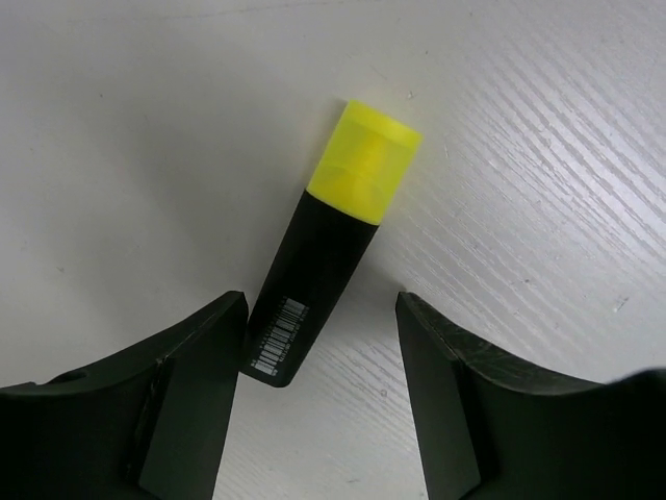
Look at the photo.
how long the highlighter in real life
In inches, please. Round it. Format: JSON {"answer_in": 4}
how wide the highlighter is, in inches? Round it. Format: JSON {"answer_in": 1}
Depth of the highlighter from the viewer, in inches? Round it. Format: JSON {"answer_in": 5}
